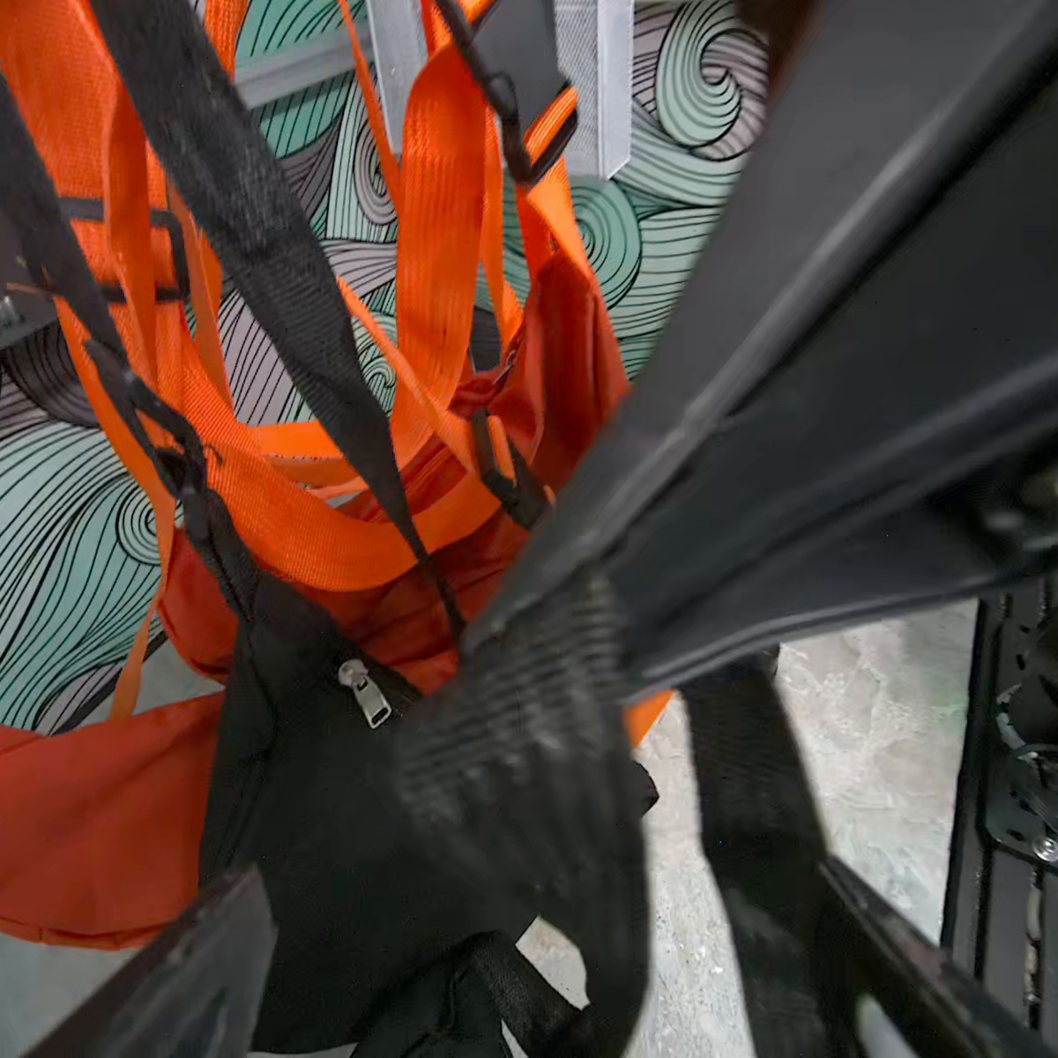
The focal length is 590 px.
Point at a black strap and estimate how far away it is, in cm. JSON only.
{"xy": [199, 126], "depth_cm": 12.9}
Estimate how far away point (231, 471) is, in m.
0.229
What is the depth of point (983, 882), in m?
0.403
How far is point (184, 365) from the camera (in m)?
0.222
